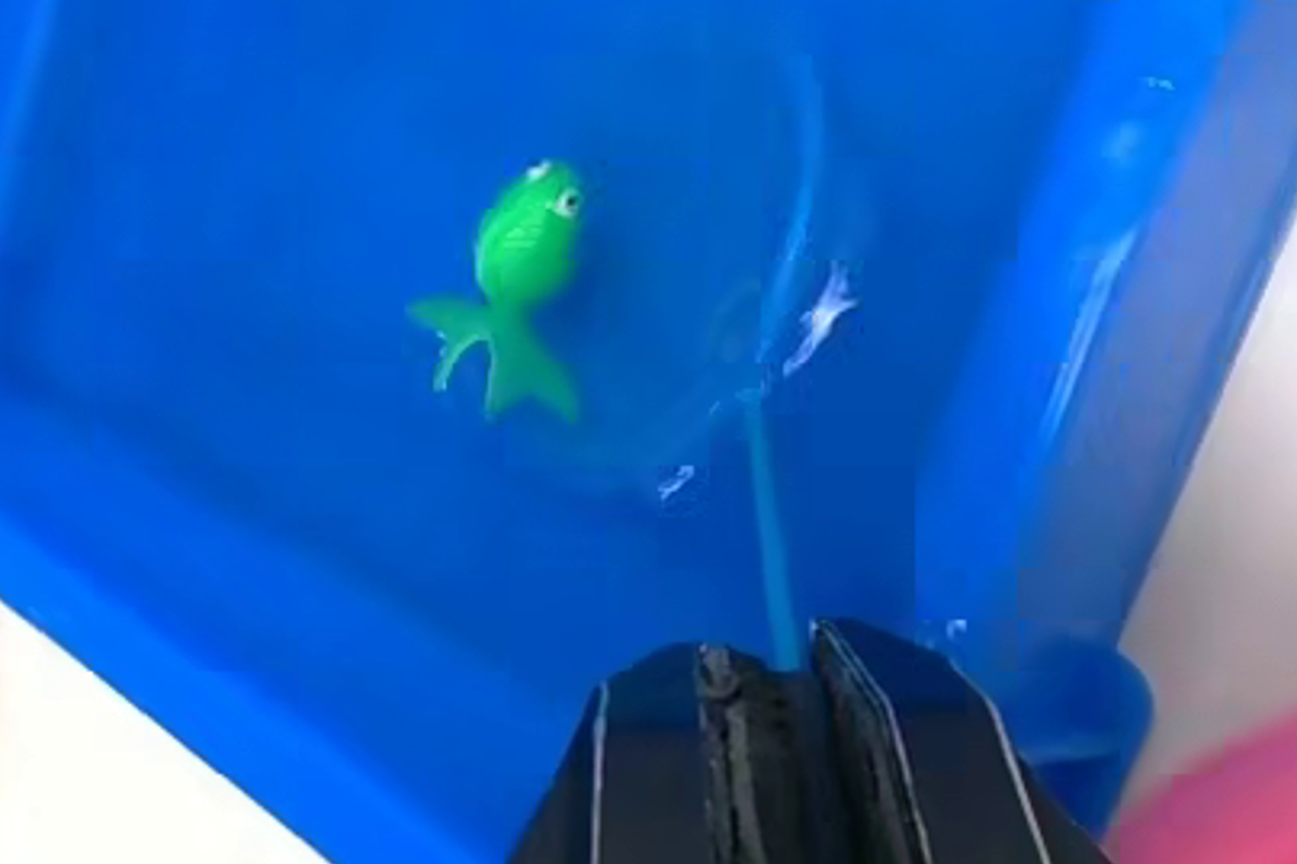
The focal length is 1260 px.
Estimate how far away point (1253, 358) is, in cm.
15.7
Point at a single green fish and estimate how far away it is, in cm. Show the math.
Pixel: (508, 271)
Opposite edges: (494, 416), (500, 192)
Size in the image = √((500 − 494)² + (416 − 192)²) = 224 px
True size ≈ 3.2 cm
Depth = focal length × true size / size in the image = 1260 × 3.2 / 224 = 18.0 cm
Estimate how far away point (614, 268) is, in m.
0.18
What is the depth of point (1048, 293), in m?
0.10
